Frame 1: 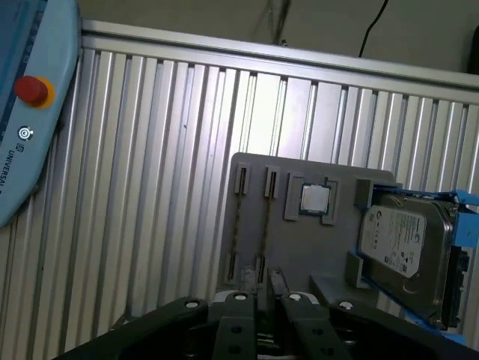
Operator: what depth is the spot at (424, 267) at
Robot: About 25 centimetres from the camera.
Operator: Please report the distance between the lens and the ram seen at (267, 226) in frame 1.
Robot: Estimated at 37 centimetres.
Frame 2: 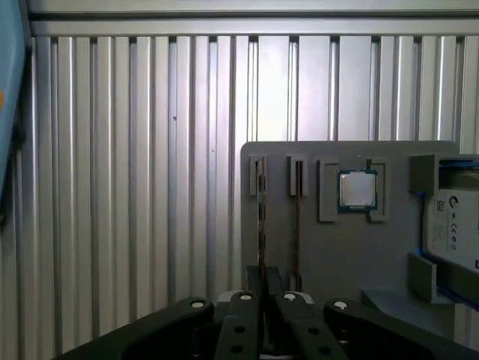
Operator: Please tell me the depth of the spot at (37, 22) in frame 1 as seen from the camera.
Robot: Somewhere near 34 centimetres.
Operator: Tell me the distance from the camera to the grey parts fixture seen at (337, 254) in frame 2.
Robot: Maybe 28 centimetres.
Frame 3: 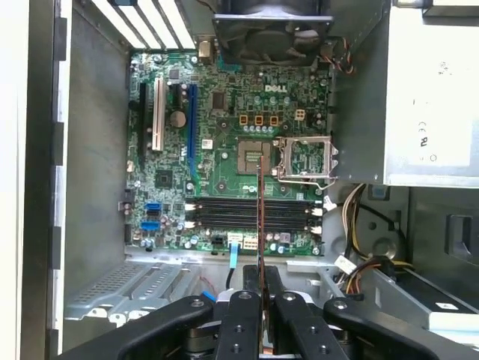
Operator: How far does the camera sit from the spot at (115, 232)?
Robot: 35 centimetres, roughly.
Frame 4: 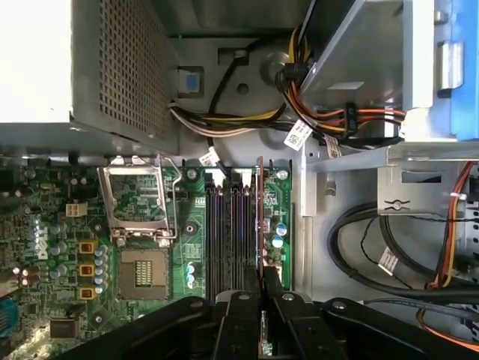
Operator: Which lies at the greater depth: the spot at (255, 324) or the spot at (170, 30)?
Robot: the spot at (170, 30)
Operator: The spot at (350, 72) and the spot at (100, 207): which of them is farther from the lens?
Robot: It would be the spot at (100, 207).
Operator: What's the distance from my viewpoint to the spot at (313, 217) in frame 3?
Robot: About 35 centimetres from the camera.
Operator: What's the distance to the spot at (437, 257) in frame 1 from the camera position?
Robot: Estimated at 23 centimetres.
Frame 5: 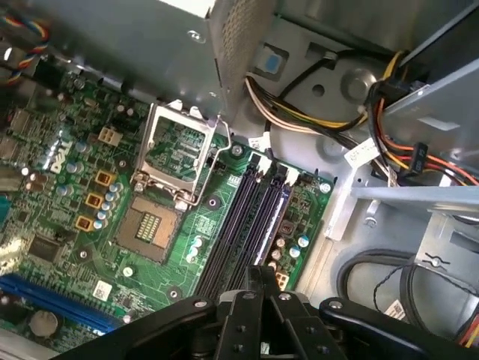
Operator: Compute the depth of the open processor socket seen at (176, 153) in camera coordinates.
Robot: That's 23 centimetres.
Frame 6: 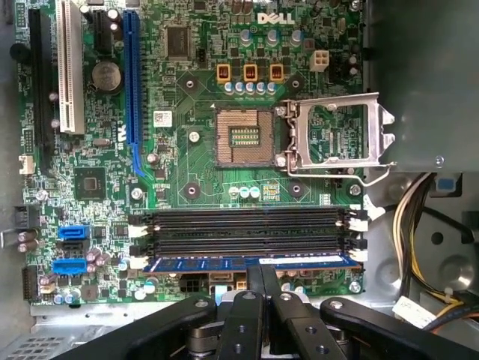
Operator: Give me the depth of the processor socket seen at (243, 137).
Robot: Somewhere near 21 centimetres.
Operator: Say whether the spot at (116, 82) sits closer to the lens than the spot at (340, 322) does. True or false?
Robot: false
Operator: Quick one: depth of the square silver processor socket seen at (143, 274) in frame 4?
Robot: Around 24 centimetres.
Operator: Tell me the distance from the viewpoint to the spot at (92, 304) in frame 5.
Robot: 22 centimetres from the camera.
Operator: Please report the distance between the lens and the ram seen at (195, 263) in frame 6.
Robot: 20 centimetres from the camera.
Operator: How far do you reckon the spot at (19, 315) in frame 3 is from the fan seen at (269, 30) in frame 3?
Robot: approx 29 centimetres
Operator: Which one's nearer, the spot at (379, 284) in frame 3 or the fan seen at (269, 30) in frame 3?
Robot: The fan seen at (269, 30) in frame 3 is closer.
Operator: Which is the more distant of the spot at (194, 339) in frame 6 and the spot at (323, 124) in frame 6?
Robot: The spot at (323, 124) in frame 6, I'd say.
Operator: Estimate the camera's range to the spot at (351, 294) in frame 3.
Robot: 33 centimetres or so.
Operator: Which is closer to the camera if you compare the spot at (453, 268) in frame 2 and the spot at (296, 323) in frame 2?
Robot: Closer: the spot at (296, 323) in frame 2
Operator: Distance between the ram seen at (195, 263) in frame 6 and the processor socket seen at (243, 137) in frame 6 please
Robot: They're about 9 centimetres apart.
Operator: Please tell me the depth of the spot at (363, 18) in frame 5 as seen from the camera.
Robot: Looks like 20 centimetres.
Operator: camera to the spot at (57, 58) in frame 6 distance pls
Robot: That's 20 centimetres.
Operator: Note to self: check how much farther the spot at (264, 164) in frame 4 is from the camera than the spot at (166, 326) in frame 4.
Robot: My estimate is 15 centimetres.
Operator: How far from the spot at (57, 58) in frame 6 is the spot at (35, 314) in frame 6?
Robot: About 18 centimetres.
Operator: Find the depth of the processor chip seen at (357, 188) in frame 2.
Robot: I'd estimate 27 centimetres.
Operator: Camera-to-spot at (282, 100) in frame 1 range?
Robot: About 38 centimetres.
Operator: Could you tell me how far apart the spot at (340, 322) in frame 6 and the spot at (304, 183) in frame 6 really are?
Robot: Estimated: 12 centimetres.
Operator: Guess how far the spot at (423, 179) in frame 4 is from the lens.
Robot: Looks like 19 centimetres.
